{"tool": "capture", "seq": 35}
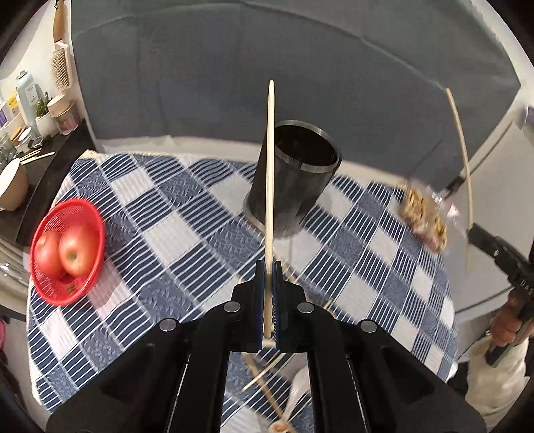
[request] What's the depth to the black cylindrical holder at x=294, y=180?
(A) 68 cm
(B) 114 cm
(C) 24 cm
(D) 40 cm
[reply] (C)
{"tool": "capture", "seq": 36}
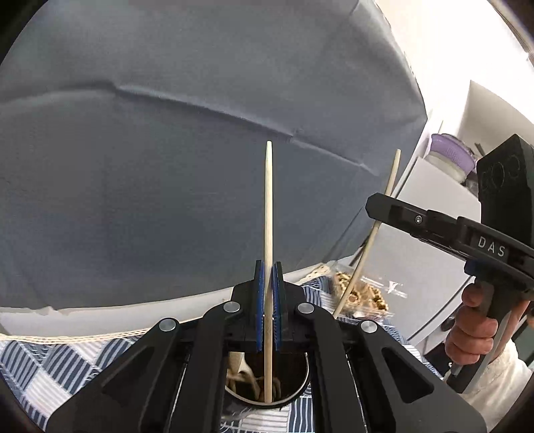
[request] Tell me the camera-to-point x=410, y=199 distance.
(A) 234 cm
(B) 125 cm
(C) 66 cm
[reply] (C)
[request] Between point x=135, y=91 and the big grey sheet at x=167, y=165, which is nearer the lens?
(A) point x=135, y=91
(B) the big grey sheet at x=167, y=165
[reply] (A)
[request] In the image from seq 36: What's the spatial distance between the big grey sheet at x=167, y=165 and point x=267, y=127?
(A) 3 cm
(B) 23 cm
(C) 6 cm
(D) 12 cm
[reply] (D)
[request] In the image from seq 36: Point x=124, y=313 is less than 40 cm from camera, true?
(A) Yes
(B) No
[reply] (A)
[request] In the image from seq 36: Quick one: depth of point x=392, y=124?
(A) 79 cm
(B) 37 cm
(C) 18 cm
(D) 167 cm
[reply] (B)
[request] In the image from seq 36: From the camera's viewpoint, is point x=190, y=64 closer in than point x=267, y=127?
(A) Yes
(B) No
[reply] (A)
